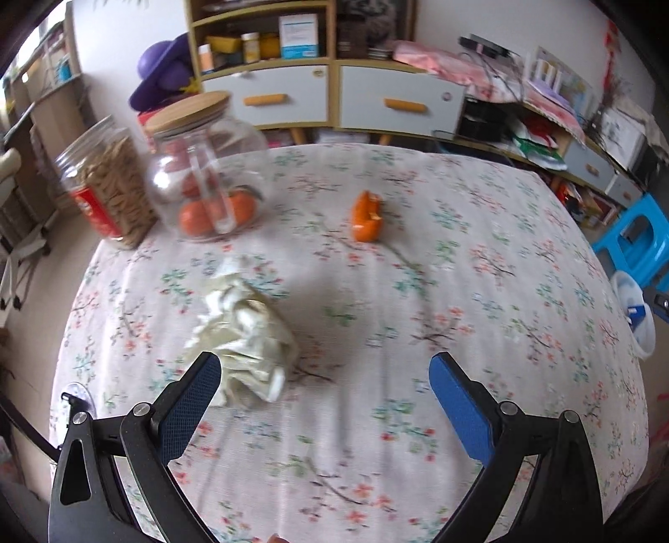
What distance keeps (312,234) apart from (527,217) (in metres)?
0.298

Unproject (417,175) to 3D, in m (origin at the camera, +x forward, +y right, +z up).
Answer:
(0.297, 0.116, 0.137)

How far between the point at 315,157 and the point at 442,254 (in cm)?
20.4

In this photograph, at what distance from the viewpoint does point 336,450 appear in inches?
5.25

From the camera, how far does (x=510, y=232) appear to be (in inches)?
9.74

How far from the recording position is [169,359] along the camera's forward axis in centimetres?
16.4

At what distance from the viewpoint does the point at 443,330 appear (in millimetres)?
182

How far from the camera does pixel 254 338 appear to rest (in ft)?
0.431

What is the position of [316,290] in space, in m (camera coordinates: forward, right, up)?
(0.199, -0.008, -0.007)

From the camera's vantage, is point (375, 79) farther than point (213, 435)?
Yes

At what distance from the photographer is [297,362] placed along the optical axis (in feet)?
0.546

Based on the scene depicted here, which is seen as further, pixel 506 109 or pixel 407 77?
pixel 506 109

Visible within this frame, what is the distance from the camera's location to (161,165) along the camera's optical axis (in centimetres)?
17.2

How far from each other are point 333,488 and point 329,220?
223mm

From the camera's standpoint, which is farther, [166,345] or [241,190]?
[241,190]

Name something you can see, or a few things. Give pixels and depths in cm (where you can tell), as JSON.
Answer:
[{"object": "glass jar", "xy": [207, 176]}, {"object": "table", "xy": [460, 259], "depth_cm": 22.2}, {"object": "orange peel", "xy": [367, 217], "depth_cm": 22.5}, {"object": "crumpled paper wad", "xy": [245, 334], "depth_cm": 13.5}]

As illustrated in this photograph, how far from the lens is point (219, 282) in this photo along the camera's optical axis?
6.08 inches
